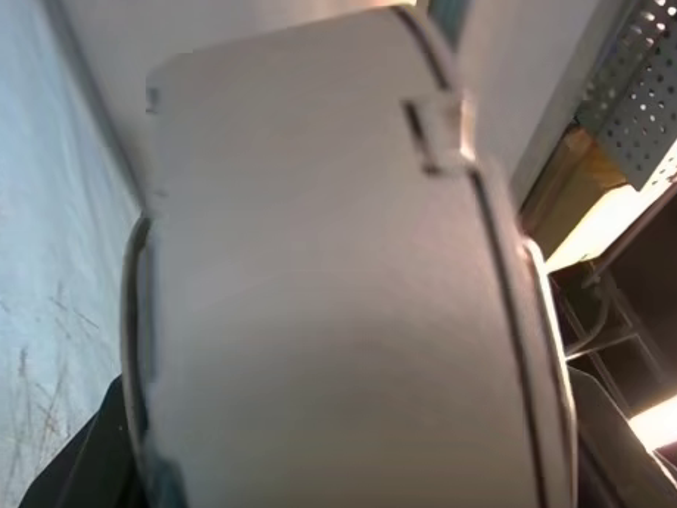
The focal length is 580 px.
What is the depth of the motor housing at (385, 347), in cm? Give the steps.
True size ≈ 4.8 cm
Endpoints: (127, 399), (554, 314)
Size in the image = √((554 - 127)² + (399 - 314)²) = 435 px
Depth = focal length · true size / size in the image = 580 · 4.8 / 435 = 6.4 cm
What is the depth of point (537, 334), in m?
0.059
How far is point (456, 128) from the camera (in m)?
0.064
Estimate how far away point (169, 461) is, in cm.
6.0
